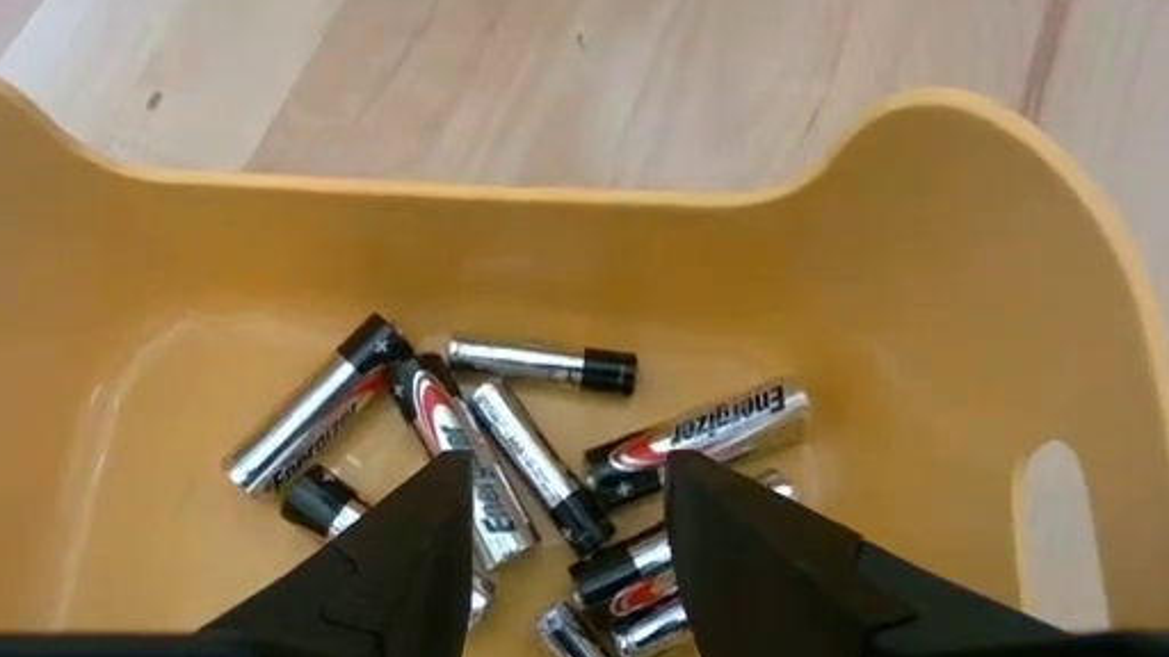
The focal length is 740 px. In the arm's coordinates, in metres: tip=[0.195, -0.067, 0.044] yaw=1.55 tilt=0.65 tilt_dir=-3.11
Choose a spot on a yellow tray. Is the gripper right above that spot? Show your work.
Yellow tray: at (450, 238)
Where the gripper would land: (557, 520)
Error right in the picture ≈ -0.022 m
Error up in the picture ≈ 0.056 m
Picture right, in the arm's axes = (cos(yaw), sin(yaw)) = (cos(1.55), sin(1.55)) = (0.021, 1.000)
Picture up, in the arm's axes = (-sin(yaw), cos(yaw)) = (-1.000, 0.021)
Move = error right · picture right + error up · picture up = -0.022 · (0.021, 1.000) + 0.056 · (-1.000, 0.021) = (-0.056, -0.021) m
New position = tip + move = (0.195, -0.067) + (-0.056, -0.021) = (0.139, -0.088) m
Distance to move = √((-0.056)² + (-0.021)²) = 0.060 m
Lined up (within 0.02 m)? 0.060 ≥ 0.02, so no
